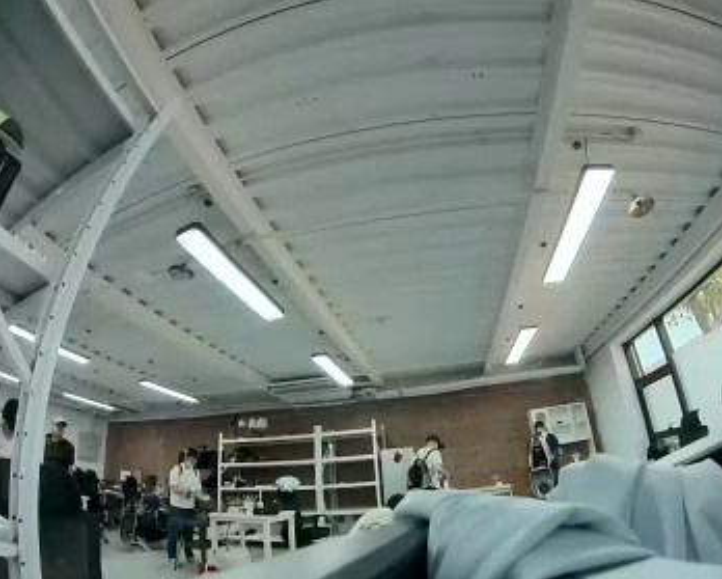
The front-to-back separation from the point at column 403, row 250 back to the point at column 179, row 318 is 88 centimeters.
The front-to-back separation from the point at column 274, row 260 back to the point at column 513, row 360 is 153 centimeters.
The front-to-back separation from the point at column 478, row 266 back to the point at column 476, row 306 is 62 centimeters.
